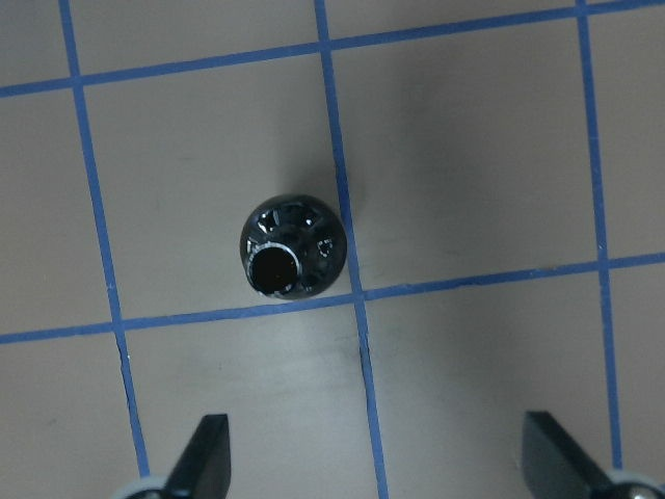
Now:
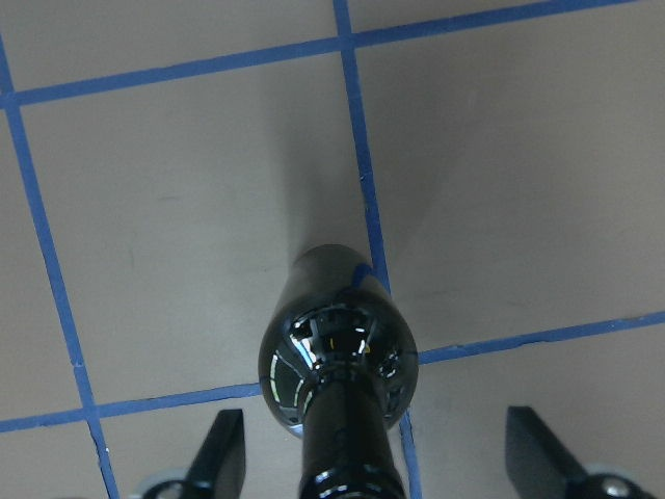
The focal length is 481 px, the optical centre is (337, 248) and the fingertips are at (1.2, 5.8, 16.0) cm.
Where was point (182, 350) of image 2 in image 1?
[191, 278]
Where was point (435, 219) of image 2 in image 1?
[390, 183]
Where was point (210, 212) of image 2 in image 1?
[218, 170]
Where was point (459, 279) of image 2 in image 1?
[408, 230]
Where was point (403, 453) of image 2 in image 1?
[362, 372]
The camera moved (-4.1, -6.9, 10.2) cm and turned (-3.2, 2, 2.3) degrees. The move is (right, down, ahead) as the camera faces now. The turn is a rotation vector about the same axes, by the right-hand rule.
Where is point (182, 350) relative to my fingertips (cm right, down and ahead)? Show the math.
In image 1: (191, 278)
Lens distortion: small
Corrected for the turn = (191, 278) rotated by (3.2, -2, -2.3) degrees = (174, 258)
Disparity in y = 258 - 350 = -92 px
Pixels from centre = 258 - 248 = 10 px
Depth = (focal length * move down - pixels from centre * move ahead) / disparity = (481 * (-6.9) - 10 * 10.2) / (-92) = (-3318.9 - 102) / (-92) = -3420.9 / (-92) = 37.2 cm
Right of the camera = (x - centre x) * depth / focal length = (182 - 337) * 37.2 / 481 = -12.0 cm
Down from the camera = (y - centre y) * depth / focal length = (350 - 248) * 37.2 / 481 = 7.9 cm
From the fingertips = (right, down, depth) - fingertips = (-12.0, 7.9, 37.2) - (1.2, 5.8, 16.0) = (-13.2, 2.1, 21.2) cm
Would the fingertips close on that exact spot? no
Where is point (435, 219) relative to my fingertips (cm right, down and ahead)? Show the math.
In image 1: (390, 183)
Lens distortion: small
Corrected for the turn = (390, 183) rotated by (3.2, -2, -2.3) degrees = (370, 154)
Disparity in x = 370 - 435 = -65 px
Pixels from centre = 370 - 337 = 33 px
Depth = (focal length * move right - pixels from centre * move ahead) / disparity = (481 * (-4.1) - 33 * 10.2) / (-65) = (-1972.1 - 336.6) / (-65) = -2308.7 / (-65) = 35.5 cm
Right of the camera = (x - centre x) * depth / focal length = (435 - 337) * 35.5 / 481 = 7.2 cm
Down from the camera = (y - centre y) * depth / focal length = (219 - 248) * 35.5 / 481 = -2.1 cm
From the fingertips = (right, down, depth) - fingertips = (7.2, -2.1, 35.5) - (1.2, 5.8, 16.0) = (6.0, -7.9, 19.5) cm
Would the fingertips close on that exact spot? no
